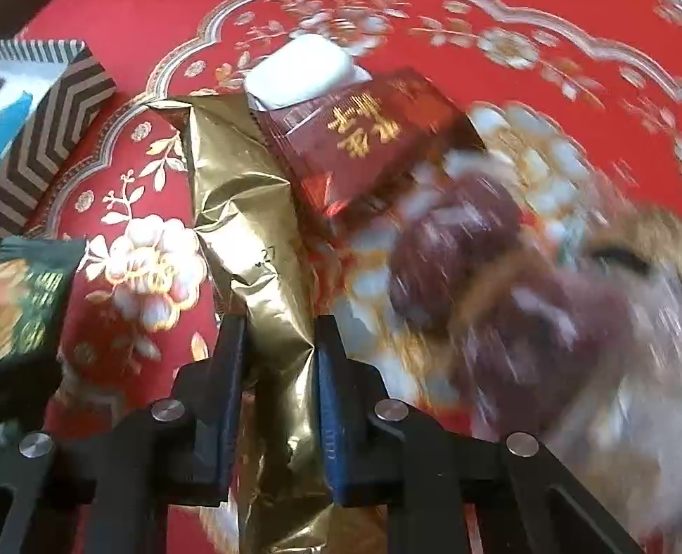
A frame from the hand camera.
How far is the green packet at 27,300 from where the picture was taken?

Around 4.9 inches.

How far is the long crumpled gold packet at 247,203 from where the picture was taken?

Around 5.0 inches.

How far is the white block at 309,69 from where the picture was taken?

Around 6.3 inches.

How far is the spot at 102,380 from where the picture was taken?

Around 5.7 inches.

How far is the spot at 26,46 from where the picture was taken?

Around 7.3 inches.

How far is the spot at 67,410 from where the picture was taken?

Around 5.6 inches.

